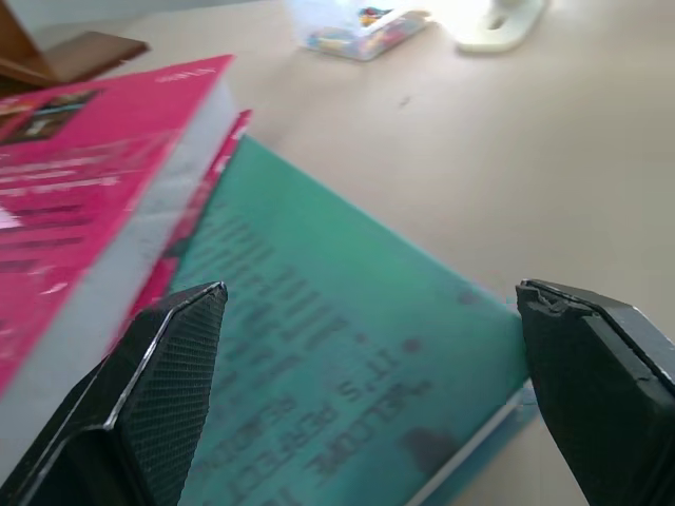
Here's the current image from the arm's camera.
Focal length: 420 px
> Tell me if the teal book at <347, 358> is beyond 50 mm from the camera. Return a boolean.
True
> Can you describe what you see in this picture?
Two black gripper fingers are positioned around a green book with printed text, beside a thick pink book on a pale tabletop, with a clear container of colourful items and a white object in the background.
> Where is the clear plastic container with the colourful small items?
on the table
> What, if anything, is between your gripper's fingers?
A corner of a green book is between the fingers.
